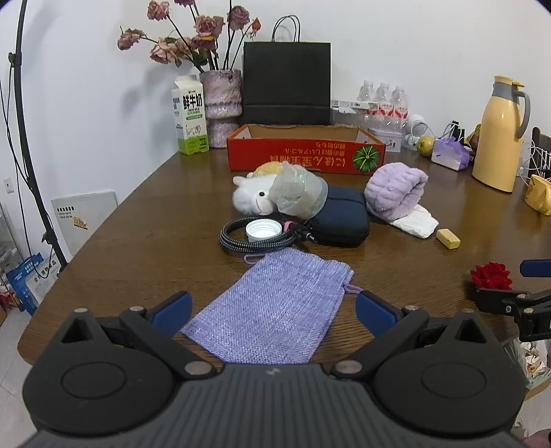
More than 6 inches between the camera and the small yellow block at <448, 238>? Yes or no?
Yes
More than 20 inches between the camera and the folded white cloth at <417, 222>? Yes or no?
No
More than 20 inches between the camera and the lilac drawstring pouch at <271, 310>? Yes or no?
No
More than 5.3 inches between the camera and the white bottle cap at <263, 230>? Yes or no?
Yes
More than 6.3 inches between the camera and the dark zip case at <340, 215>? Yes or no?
Yes
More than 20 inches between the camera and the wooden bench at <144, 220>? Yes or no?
No
